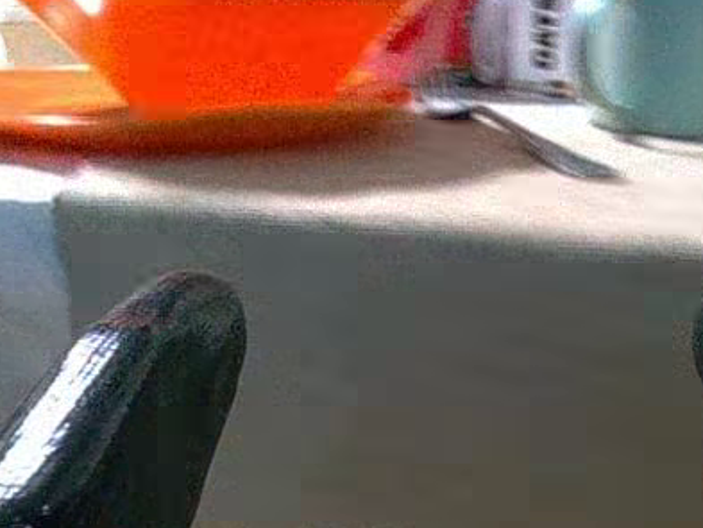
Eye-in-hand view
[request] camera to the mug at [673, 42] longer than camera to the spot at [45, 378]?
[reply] yes
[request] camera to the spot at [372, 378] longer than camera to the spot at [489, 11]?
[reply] no
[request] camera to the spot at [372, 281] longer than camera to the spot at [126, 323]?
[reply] yes
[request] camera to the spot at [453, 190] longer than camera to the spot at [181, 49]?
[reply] no
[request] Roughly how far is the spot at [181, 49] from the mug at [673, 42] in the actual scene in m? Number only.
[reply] 0.215
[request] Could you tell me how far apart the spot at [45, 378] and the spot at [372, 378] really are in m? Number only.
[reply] 0.146
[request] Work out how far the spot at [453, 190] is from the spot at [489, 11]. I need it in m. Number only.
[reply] 0.301
